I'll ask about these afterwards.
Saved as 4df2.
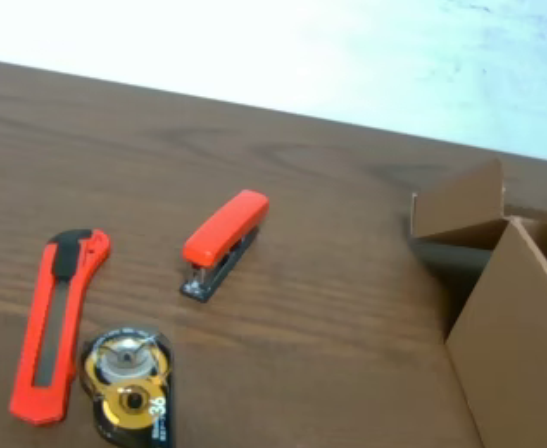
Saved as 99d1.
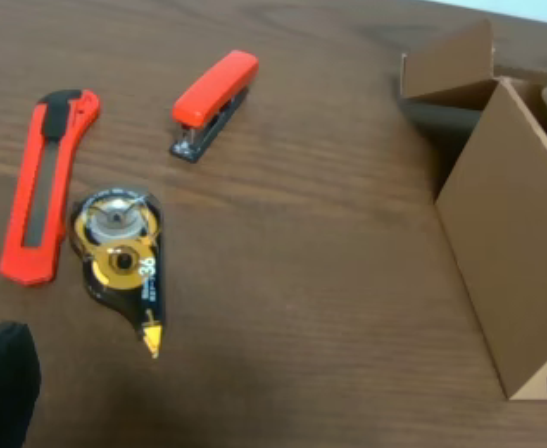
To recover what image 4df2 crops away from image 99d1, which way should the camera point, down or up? down
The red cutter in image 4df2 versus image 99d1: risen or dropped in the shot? dropped
